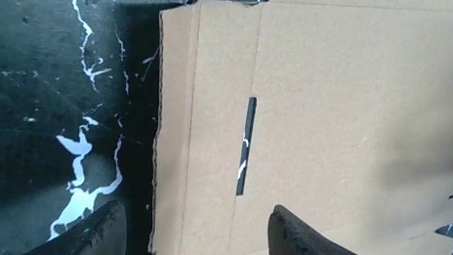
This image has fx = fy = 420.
* **range to the cardboard at column 365, row 52 from gripper tips (mm):** 126
